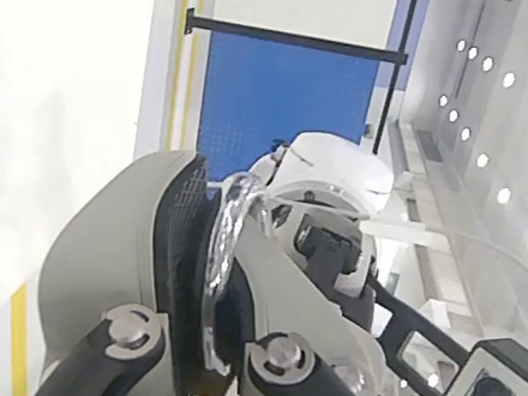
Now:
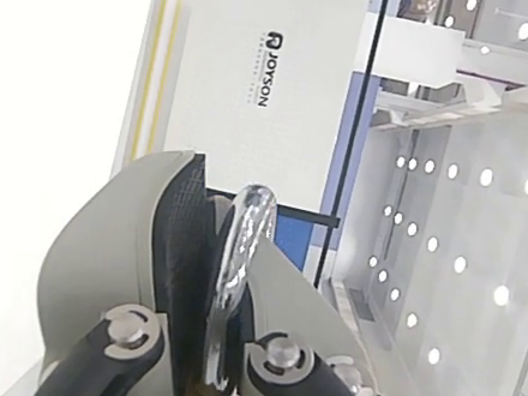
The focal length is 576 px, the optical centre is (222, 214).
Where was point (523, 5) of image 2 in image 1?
out of view
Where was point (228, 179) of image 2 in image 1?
[287, 18]
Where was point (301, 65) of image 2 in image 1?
out of view
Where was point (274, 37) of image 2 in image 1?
out of view
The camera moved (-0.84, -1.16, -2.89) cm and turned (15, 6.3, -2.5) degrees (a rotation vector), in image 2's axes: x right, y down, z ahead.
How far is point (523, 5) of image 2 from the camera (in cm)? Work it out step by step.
In image 1: out of view, so can't triangulate
Depth ≈ 837.0 cm
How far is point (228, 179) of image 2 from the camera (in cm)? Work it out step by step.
In image 1: (287, 18)
Lens distortion: small
With the camera's turn undone = (287, 18) rotated by (-15, -6.3, 2.5) degrees = (226, 178)
Shift in x = 226 - 228 = -2 px, too small to triangulate
Depth ≈ 325.7 cm
